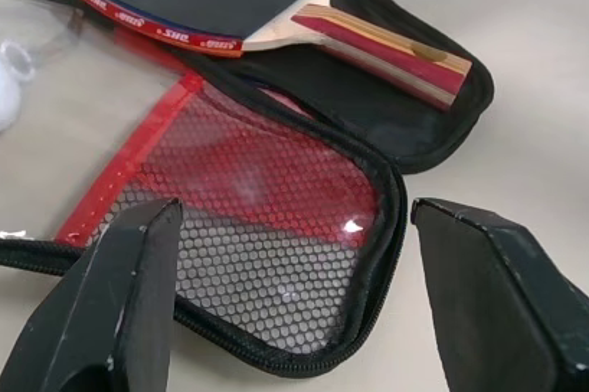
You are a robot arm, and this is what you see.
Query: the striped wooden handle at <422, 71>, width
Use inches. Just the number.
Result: 0.9
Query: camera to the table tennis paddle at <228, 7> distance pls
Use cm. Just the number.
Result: 28.8
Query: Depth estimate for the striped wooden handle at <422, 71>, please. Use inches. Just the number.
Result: 10.8
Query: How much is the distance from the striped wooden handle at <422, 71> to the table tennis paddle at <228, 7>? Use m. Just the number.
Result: 0.102
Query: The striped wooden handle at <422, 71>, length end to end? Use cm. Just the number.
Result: 8.9
